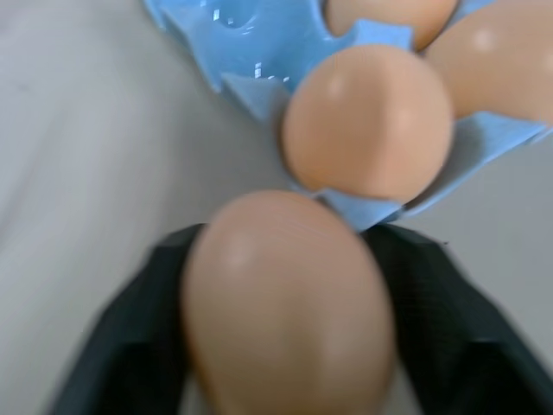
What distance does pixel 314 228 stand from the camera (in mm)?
68

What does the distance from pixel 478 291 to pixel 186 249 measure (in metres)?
0.06

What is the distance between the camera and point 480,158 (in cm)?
8.4

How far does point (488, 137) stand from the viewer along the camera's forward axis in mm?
87

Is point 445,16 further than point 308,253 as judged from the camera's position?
Yes

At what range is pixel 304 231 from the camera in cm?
6.7

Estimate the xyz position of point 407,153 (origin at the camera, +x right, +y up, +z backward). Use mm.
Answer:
(29, 11, -72)

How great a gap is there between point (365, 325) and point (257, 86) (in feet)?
0.21

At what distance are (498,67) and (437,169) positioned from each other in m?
0.04

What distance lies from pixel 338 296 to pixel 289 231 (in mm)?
15

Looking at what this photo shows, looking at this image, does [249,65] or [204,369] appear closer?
[204,369]

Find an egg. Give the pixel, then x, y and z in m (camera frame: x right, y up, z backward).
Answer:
[289,303], at (0.003, -0.017, -0.059)

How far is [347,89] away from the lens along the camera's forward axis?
0.07 m

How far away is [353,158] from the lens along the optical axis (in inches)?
2.95

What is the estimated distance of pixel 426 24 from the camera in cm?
10.7

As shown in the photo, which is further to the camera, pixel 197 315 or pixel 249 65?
pixel 249 65

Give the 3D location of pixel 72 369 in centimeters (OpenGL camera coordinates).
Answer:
(-3.6, -3.0, -6.1)

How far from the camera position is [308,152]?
8.1 cm
